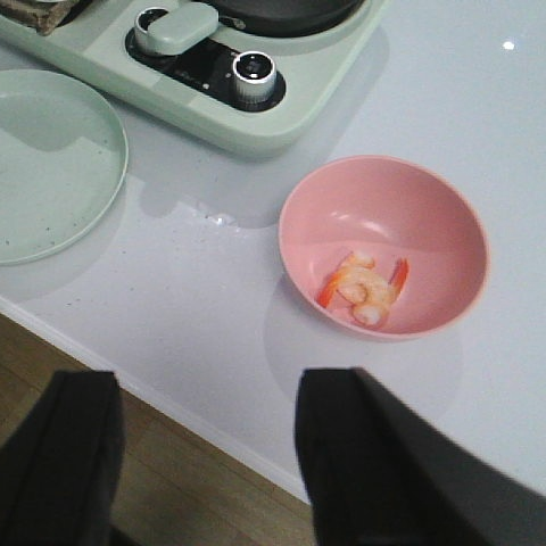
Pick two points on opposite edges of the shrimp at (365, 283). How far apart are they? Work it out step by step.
True size ≈ 4.4 cm
Edges: (337, 269), (395, 298)
Size in the image = √((395 − 337)² + (298 − 269)²) = 65 px
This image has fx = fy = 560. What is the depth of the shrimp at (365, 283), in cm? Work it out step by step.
Distance from the camera = focal length × true size / size in the image = 560 × 4.4 / 65 = 37.9 cm
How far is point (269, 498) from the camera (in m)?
1.053
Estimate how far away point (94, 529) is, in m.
0.083
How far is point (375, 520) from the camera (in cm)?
7.4
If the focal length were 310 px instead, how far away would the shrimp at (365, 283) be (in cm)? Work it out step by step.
Distance from the camera = focal length × true size / size in the image = 310 × 4.4 / 65 = 21.0 cm
